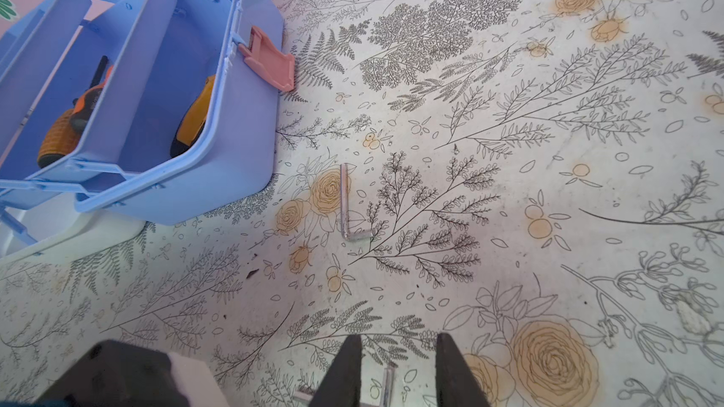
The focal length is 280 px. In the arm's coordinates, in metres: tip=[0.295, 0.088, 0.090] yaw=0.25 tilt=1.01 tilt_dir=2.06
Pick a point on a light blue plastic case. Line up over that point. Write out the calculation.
Light blue plastic case: pixel (217, 163)
Spot straight below the gripper: (444, 352)
Offset right in the image ≈ -0.151 m
Offset up in the image ≈ 0.120 m
Image right, in the arm's axes = (cos(yaw), sin(yaw)) = (cos(0.25), sin(0.25)) = (0.969, 0.247)
Image up, in the arm's axes = (-sin(yaw), cos(yaw)) = (-0.247, 0.969)
Move = offset right × image right + offset up × image up = -0.151 × (0.969, 0.247) + 0.120 × (-0.247, 0.969) = (-0.176, 0.079) m
Target = tip + move = (0.295, 0.088) + (-0.176, 0.079) = (0.119, 0.167) m
Distance to move = √((-0.176)² + 0.079²) = 0.193 m
Lined up to begin with (within 0.02 m)? 0.193 ≥ 0.02, so no
